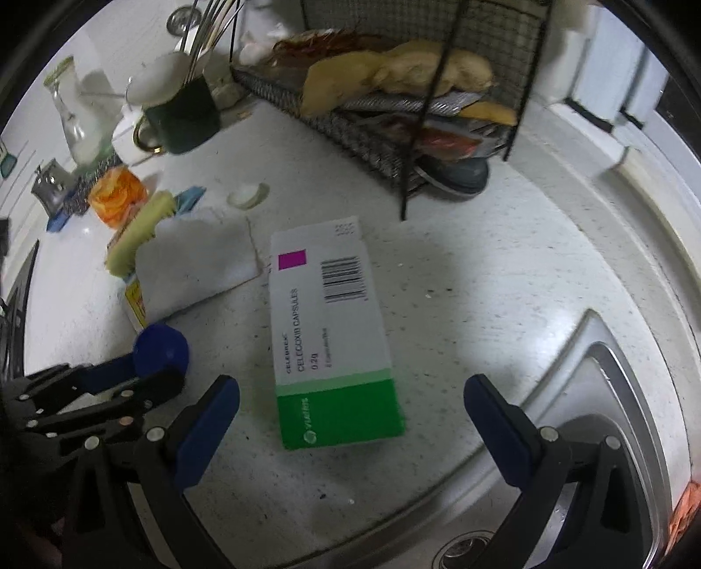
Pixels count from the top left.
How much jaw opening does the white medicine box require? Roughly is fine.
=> My estimate is 6 centimetres.
